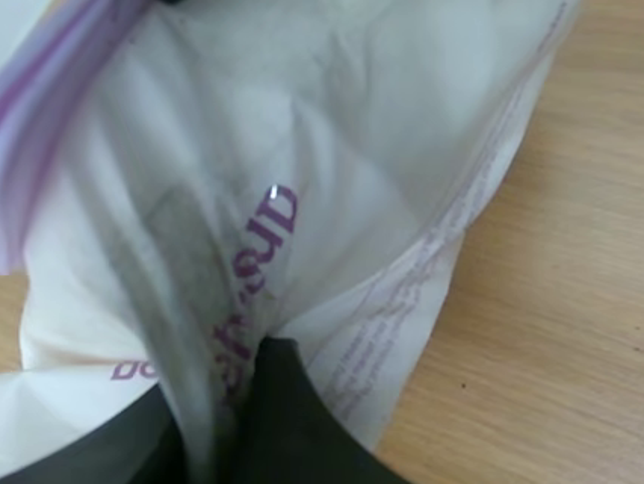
<question>Work out how far the wet wipes pack at [333, 145] is from the spot at [257, 177]. (in inches) Number only.</question>
<answer>0.8</answer>
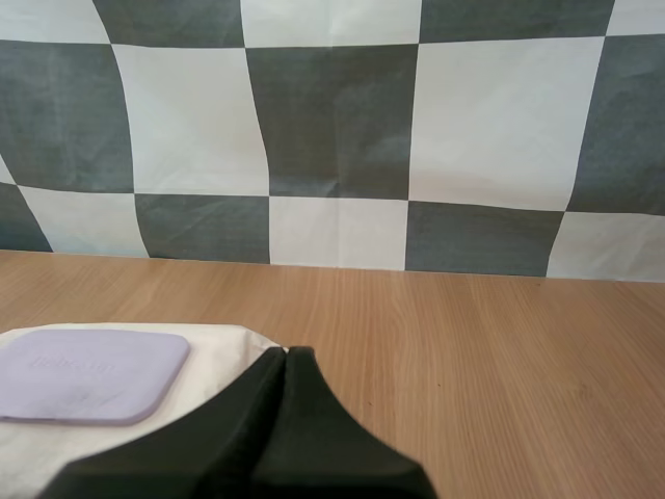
<question>Work out how far the spot at [401, 100] is from the spot at [572, 216]. (in inches) Number only.</question>
<answer>8.3</answer>
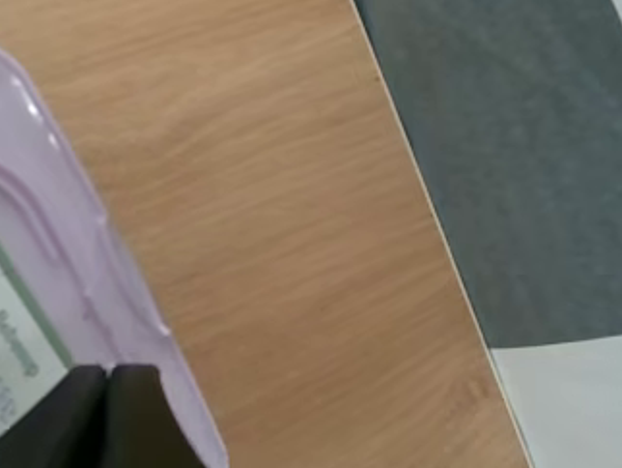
<question>Work out how far the spot at [153, 16] is from the spot at [306, 91]. (in inches) Number only.</question>
<answer>2.1</answer>
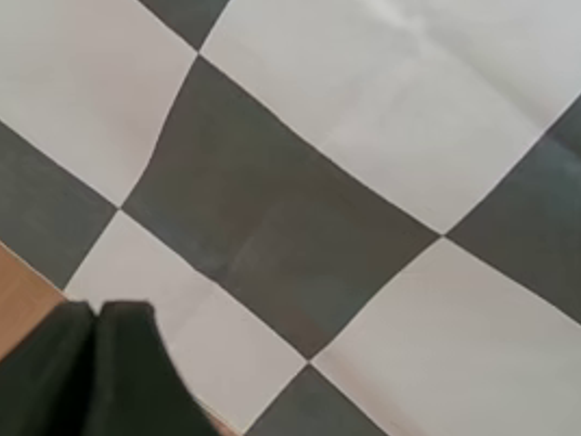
<question>Work out how far the spot at [222, 100] is from the spot at [183, 109]. (in inches) Number only.</question>
<answer>1.1</answer>
